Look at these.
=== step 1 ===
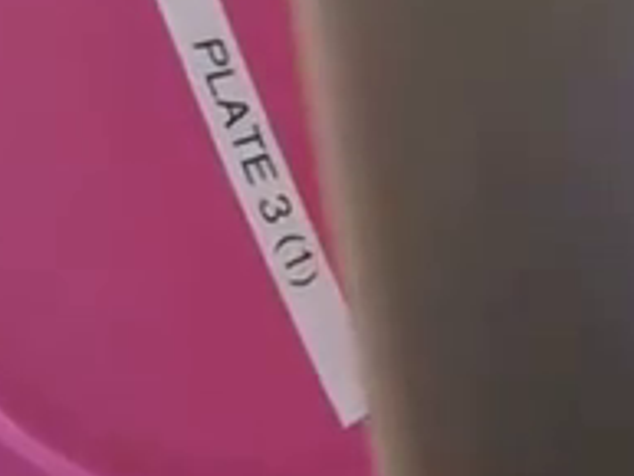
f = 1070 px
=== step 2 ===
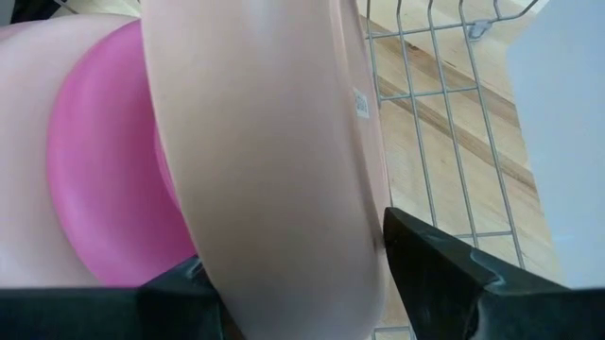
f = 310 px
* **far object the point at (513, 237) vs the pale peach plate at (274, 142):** the point at (513, 237)
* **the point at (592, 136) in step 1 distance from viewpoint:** 2.1 inches
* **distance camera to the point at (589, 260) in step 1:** 2.2 inches
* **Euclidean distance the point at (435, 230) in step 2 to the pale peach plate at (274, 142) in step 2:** 2.0 inches
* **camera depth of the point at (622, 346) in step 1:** 2.2 inches
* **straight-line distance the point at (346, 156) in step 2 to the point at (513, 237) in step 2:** 9.2 inches
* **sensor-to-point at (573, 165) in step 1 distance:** 2.1 inches
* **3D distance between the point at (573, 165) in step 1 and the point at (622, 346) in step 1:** 0.4 inches
